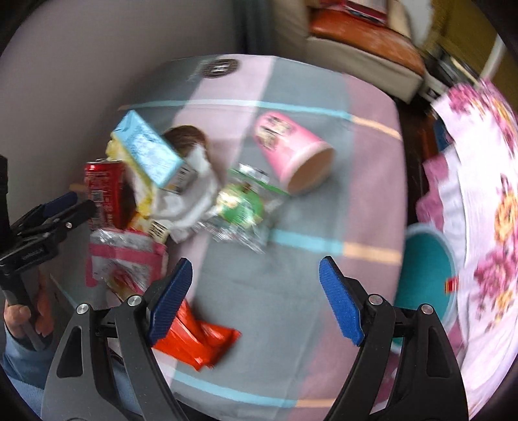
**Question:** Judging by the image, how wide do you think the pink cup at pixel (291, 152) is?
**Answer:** 6.0 cm.

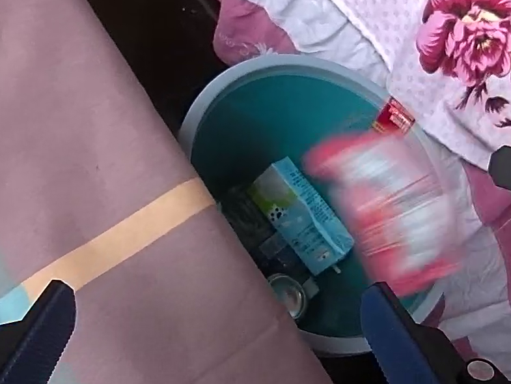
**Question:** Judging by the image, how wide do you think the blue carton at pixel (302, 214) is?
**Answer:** 6.1 cm.

